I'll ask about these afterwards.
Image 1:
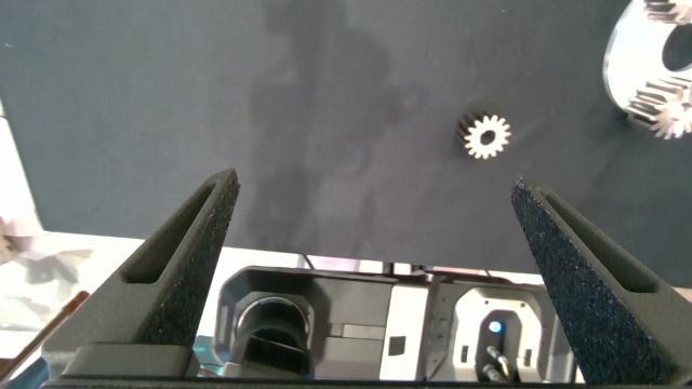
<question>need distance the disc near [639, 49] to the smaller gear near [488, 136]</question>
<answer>about 5.7 inches</answer>
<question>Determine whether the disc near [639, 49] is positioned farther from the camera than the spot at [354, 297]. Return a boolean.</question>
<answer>false</answer>
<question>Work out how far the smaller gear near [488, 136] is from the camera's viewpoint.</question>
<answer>about 13.0 inches</answer>
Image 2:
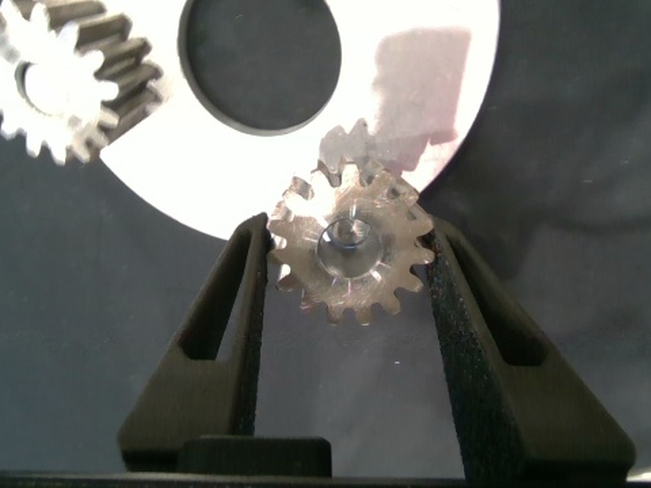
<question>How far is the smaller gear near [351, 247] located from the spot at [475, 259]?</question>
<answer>about 1.2 inches</answer>
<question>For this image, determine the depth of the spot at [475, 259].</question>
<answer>about 4.0 inches</answer>
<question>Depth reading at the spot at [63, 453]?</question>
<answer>about 11.1 inches</answer>
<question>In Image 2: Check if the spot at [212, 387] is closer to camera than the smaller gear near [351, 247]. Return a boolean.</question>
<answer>true</answer>
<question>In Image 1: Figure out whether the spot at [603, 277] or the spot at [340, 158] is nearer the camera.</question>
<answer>the spot at [603, 277]</answer>
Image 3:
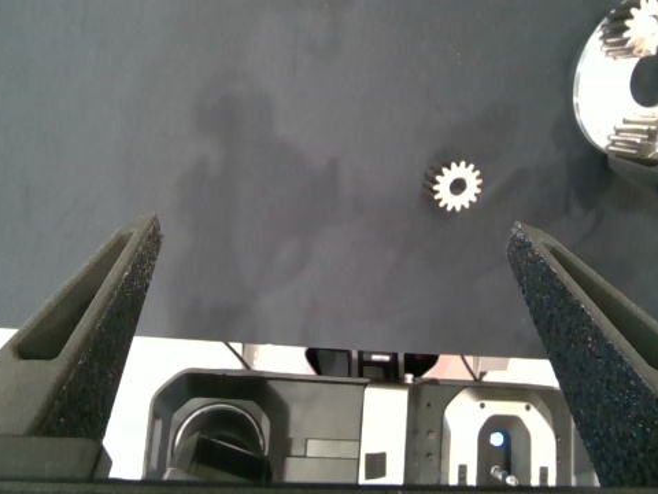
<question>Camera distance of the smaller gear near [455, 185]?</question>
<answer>about 15.2 inches</answer>
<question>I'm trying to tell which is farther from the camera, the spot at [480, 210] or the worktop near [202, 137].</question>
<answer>the spot at [480, 210]</answer>
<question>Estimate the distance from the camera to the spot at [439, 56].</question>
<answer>about 14.3 inches</answer>
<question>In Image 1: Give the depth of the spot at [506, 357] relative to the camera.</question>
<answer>about 21.3 inches</answer>
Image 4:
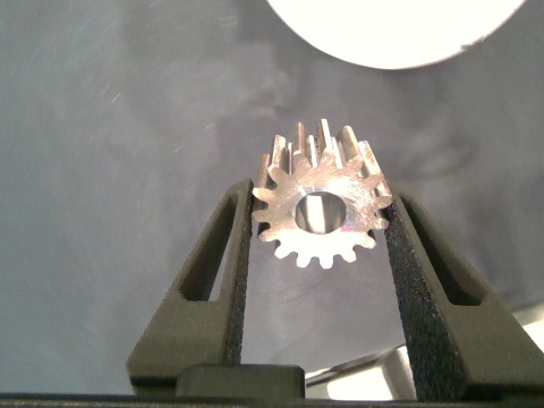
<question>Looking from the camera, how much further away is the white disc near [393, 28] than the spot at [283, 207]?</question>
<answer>about 2.8 inches</answer>
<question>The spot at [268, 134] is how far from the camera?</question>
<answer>about 8.5 inches</answer>
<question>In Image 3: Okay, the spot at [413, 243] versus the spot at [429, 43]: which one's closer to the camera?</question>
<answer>the spot at [429, 43]</answer>
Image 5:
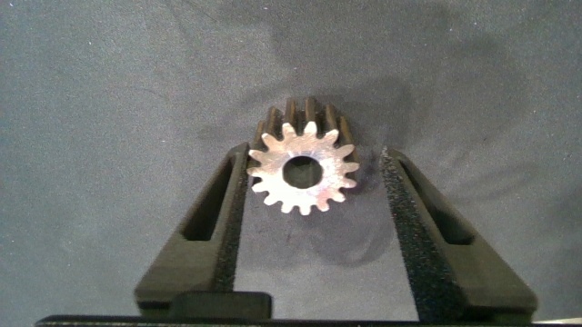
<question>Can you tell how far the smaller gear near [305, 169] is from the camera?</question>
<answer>about 4.8 inches</answer>
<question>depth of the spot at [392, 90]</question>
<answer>about 4.7 inches</answer>
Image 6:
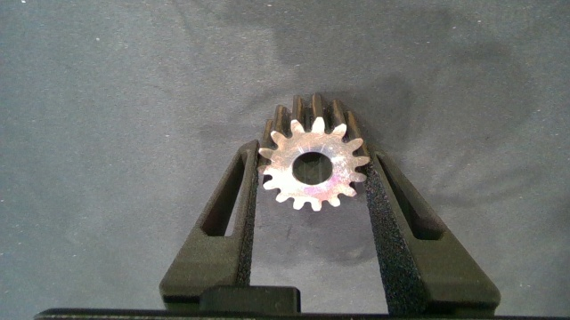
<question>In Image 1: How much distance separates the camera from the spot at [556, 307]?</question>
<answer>about 3.9 inches</answer>
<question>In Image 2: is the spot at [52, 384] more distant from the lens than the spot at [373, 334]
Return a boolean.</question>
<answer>true</answer>
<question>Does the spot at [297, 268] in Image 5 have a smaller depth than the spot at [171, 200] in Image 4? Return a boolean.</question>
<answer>true</answer>
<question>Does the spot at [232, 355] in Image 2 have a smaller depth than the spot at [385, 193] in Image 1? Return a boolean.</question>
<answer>true</answer>
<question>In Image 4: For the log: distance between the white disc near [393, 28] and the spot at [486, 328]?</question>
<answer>about 6.2 inches</answer>
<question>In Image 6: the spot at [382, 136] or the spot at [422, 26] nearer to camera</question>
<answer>the spot at [422, 26]</answer>
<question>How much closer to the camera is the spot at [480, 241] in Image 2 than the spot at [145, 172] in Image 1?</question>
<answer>6.5 inches</answer>
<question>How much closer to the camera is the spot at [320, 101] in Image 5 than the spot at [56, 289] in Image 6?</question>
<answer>3.3 inches</answer>
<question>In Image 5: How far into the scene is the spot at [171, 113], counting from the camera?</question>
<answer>about 5.0 inches</answer>
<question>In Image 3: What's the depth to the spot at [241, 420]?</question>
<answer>about 17.5 inches</answer>
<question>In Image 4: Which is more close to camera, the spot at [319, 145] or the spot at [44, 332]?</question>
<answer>the spot at [319, 145]</answer>
